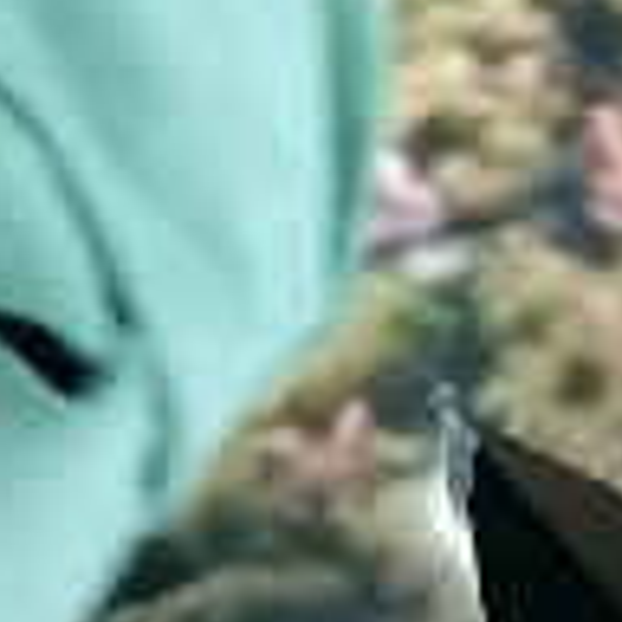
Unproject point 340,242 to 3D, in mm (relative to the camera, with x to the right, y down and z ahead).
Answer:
(6, -14, 321)

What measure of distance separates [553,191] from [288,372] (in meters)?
0.073

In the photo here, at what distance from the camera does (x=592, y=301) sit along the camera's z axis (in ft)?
1.204

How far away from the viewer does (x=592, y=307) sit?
1.206 feet

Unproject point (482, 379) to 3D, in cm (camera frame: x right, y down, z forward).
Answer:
(3.8, 1.5, 35.5)

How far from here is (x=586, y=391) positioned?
37.6 centimetres

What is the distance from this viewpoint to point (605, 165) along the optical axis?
0.355m

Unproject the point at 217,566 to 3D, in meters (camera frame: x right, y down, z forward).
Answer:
(-0.020, 0.054, 0.330)

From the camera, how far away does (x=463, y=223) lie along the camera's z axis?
0.337 metres

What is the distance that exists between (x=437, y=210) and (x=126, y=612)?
0.106 meters

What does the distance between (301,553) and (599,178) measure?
0.348 feet

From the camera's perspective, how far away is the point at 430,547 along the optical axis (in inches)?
14.33

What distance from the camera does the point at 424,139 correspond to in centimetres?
32.4

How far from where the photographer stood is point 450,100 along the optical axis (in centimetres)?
32.4

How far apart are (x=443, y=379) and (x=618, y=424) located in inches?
2.36

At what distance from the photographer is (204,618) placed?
0.333 metres

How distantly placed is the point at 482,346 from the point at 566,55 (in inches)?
2.60
